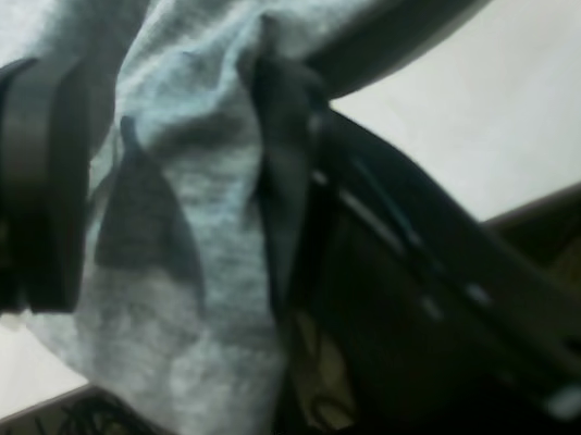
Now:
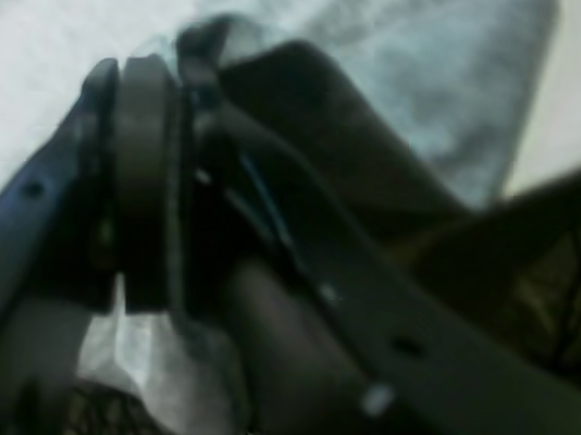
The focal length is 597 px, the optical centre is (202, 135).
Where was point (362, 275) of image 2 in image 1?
on the gripper
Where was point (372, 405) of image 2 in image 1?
on the gripper
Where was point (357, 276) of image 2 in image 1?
on the gripper
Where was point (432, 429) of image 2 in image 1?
on the gripper
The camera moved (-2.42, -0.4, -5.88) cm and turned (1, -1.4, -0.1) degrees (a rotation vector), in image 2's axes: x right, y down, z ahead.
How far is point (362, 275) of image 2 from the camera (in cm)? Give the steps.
In image 1: it moves with the camera, so can't triangulate
Estimated depth ≈ 6.8 cm
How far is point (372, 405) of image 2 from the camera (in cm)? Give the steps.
In image 1: it moves with the camera, so can't triangulate
Estimated depth ≈ 5.4 cm
